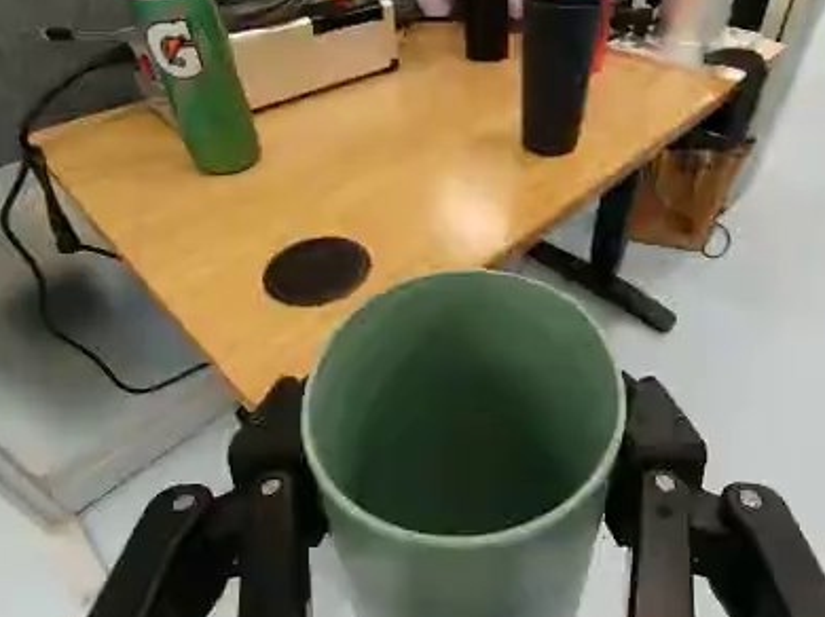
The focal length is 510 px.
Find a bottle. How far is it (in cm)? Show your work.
Position in the image: (182, 41)
Edges: (153, 70), (230, 45)
Size in the image = sqrt((230 - 153)^2 + (70 - 45)^2) = 81 px
Actual size ≈ 7.6 cm
Distance = focal length * actual size / size in the image = 510 * 7.6 / 81 = 47.9 cm
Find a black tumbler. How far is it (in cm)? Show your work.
Position in the image: (563, 15)
Edges: (522, 69), (588, 73)
Size in the image = sqrt((588 - 522)^2 + (73 - 69)^2) = 66 px
Actual size ≈ 7.0 cm
Distance = focal length * actual size / size in the image = 510 * 7.0 / 66 = 54.1 cm
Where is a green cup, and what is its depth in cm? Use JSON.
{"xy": [464, 406], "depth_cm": 17.5}
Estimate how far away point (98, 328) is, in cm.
87.8
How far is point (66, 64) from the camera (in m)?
0.667
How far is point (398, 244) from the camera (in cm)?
47.3
